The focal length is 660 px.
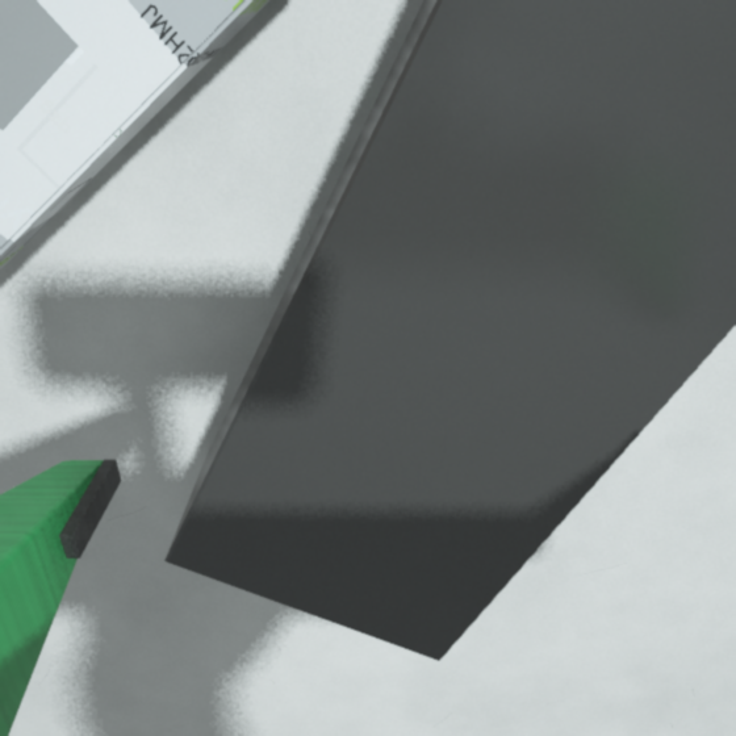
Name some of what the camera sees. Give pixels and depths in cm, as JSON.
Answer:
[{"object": "box", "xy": [481, 312], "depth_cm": 13.1}]

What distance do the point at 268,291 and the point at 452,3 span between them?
9.3cm

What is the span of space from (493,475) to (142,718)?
0.216 m

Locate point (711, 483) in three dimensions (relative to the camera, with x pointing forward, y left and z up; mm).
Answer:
(208, -107, -36)

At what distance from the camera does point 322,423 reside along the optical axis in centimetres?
14.6

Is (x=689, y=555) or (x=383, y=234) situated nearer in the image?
(x=383, y=234)

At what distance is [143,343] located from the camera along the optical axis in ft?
0.622

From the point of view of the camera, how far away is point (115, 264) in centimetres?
17.8

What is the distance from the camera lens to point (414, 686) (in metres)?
0.263

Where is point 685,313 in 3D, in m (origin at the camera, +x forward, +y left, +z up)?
(0.130, -0.062, 0.011)

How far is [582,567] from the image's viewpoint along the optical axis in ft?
0.746

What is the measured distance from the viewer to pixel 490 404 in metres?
0.142

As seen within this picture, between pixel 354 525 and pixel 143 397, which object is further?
pixel 143 397

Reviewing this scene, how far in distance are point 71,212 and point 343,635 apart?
0.572 ft

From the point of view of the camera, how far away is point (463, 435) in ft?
0.480

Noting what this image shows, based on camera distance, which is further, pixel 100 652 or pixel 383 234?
pixel 100 652

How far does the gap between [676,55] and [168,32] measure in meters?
0.092

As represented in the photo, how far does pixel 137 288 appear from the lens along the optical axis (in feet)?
0.594
